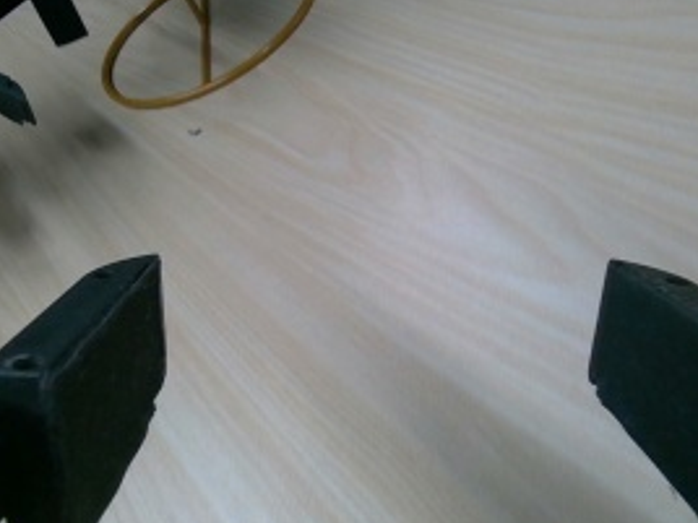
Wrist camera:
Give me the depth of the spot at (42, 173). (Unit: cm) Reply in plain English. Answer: Along the camera's viewing axis, the spot at (42, 173) is 34.5cm out.
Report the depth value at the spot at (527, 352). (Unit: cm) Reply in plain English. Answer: Relative to the camera, the spot at (527, 352) sits at a depth of 18.0cm.
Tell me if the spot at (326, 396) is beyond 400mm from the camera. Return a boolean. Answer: False
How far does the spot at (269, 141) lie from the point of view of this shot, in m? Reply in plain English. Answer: Along the camera's viewing axis, the spot at (269, 141) is 0.282m out.
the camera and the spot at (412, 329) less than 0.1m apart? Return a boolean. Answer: False
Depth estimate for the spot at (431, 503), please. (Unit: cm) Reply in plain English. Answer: Relative to the camera, the spot at (431, 503) sits at a depth of 16.5cm.
